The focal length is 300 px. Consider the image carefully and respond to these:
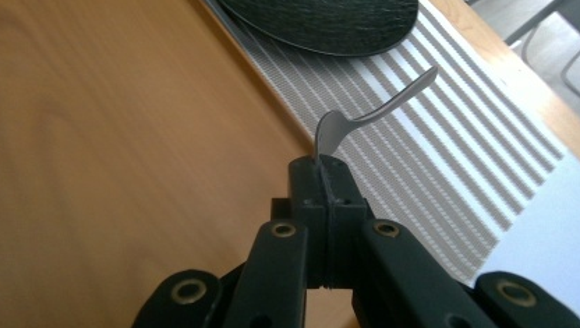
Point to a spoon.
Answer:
(375,115)

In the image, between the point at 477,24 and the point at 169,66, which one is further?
the point at 477,24

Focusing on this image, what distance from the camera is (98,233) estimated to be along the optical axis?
0.504 feet

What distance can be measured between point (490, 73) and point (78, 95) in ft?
1.158

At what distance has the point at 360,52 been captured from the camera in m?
0.238

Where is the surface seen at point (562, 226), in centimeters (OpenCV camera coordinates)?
(22.8, 5.2, 25.3)

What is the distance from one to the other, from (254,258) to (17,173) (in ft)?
0.528

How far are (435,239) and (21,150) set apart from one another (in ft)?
0.846

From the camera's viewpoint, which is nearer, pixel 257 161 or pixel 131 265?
pixel 131 265

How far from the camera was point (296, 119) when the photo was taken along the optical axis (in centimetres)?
20.0

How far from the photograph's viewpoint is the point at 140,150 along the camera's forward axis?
0.176 m

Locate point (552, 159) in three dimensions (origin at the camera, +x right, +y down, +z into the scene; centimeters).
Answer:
(24.5, -0.4, 28.2)

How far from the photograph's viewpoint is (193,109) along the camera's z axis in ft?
0.638

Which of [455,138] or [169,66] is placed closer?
[169,66]

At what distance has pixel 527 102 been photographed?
1.020 ft

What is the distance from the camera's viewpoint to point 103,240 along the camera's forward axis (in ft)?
0.503

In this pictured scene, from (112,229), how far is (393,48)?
0.260 meters

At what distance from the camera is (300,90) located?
227 mm
